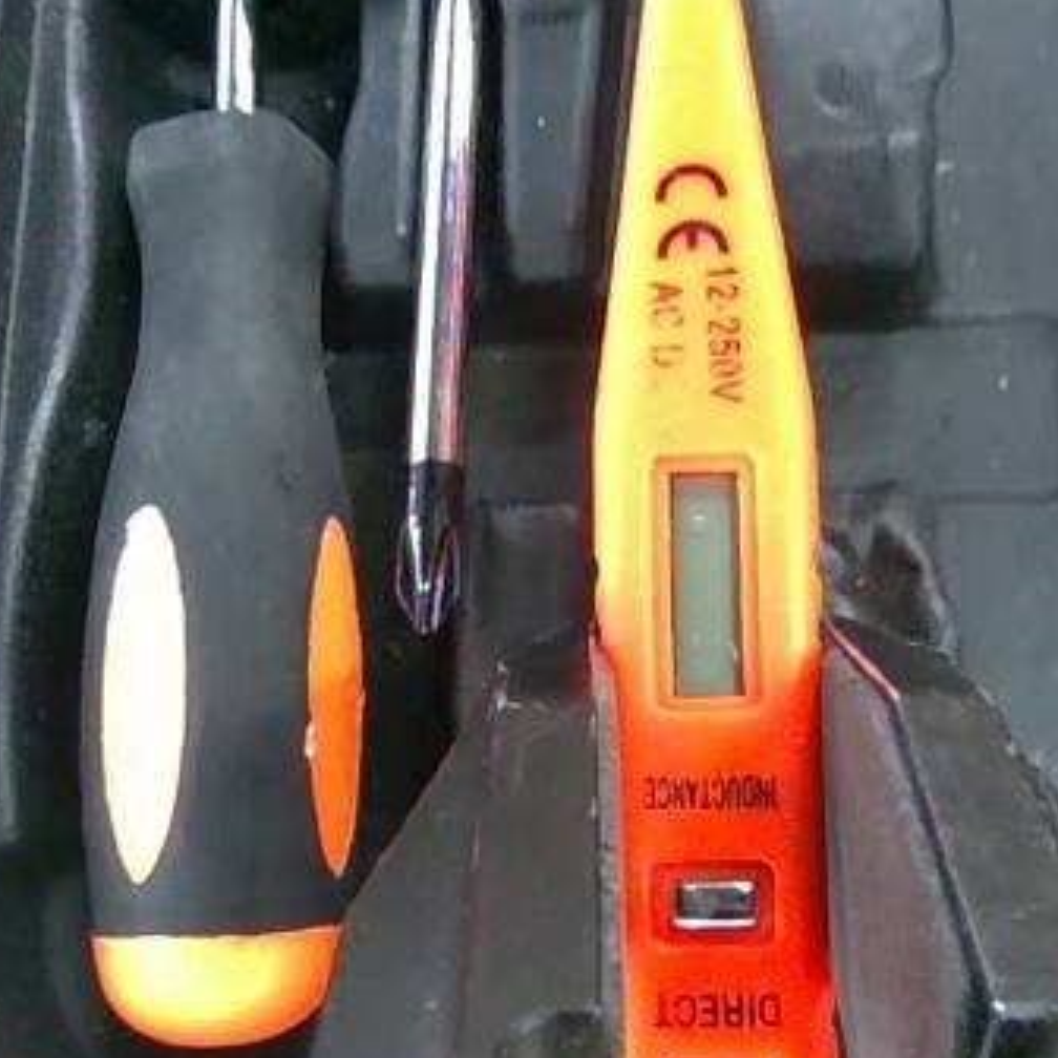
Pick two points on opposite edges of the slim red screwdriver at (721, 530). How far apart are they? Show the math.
True size ≈ 1.6 cm
Endpoints: (592, 535), (819, 527)
Size in the image = √((819 − 592)² + (535 − 527)²) = 227 px
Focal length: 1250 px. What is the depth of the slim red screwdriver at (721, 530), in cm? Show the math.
Depth = focal length × true size / size in the image = 1250 × 1.6 / 227 = 8.8 cm
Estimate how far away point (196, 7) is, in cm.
11.8
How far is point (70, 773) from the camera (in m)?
0.107
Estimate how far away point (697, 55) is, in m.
0.098
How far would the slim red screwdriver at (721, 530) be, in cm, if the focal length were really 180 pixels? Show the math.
Depth = focal length × true size / size in the image = 180 × 1.6 / 227 = 1.3 cm
